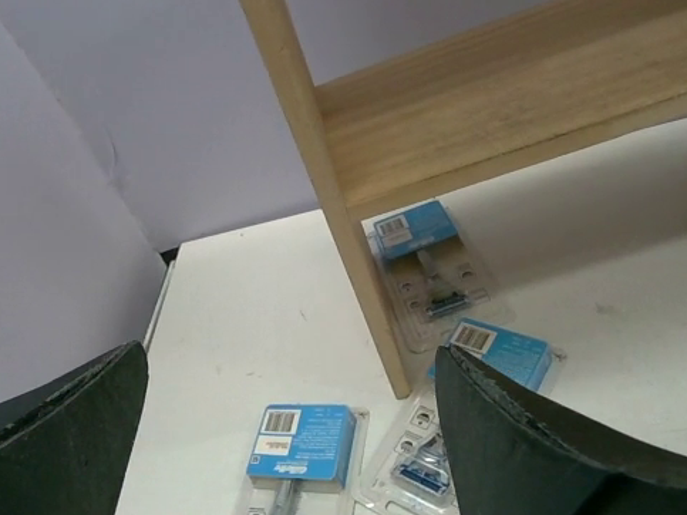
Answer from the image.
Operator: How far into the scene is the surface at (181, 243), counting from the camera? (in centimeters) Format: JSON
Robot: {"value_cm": 79.2}
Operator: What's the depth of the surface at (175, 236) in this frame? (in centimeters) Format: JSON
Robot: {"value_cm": 78.6}
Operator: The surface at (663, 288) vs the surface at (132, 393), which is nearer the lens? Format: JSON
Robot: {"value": "surface at (132, 393)"}
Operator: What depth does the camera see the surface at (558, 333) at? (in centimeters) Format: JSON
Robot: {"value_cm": 50.2}
